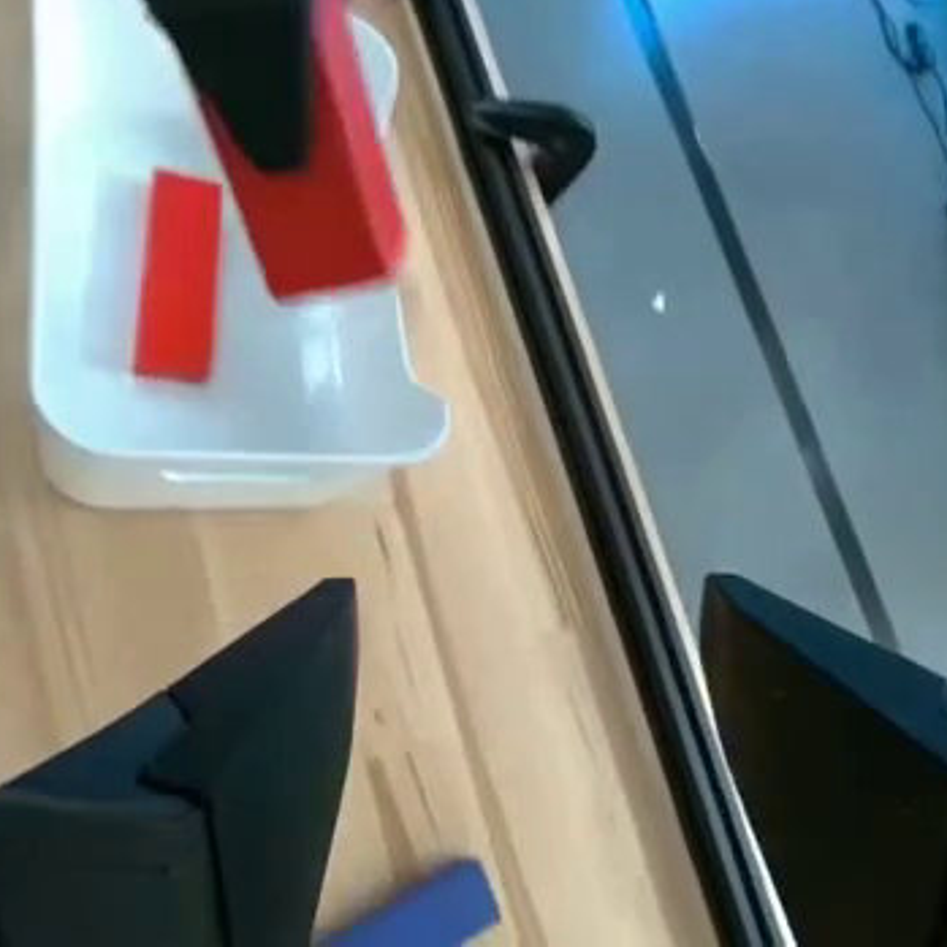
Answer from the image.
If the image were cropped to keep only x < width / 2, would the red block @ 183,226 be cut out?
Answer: No.
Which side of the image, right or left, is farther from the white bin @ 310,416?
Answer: Right.
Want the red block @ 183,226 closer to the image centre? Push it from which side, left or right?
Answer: Left.
